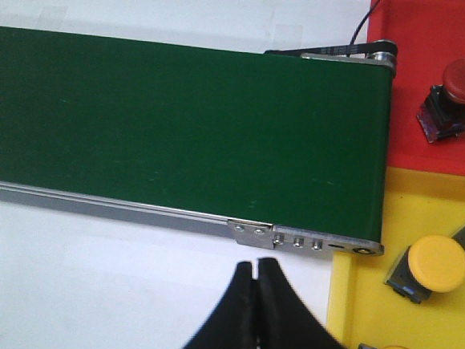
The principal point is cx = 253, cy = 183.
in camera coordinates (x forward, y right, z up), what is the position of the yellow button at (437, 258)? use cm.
(26.3, 12.1, -5.0)
